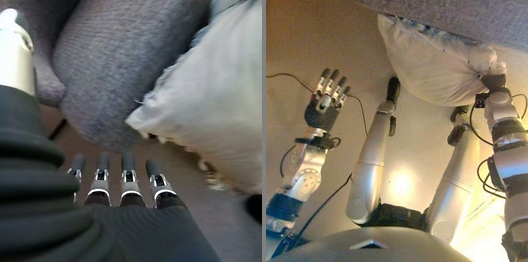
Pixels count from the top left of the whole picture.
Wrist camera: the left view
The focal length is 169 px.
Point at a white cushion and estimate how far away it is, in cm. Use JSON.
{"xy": [242, 103], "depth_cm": 29.6}
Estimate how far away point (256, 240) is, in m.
0.434
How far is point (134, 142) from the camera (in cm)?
45.2
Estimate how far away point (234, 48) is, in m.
0.297
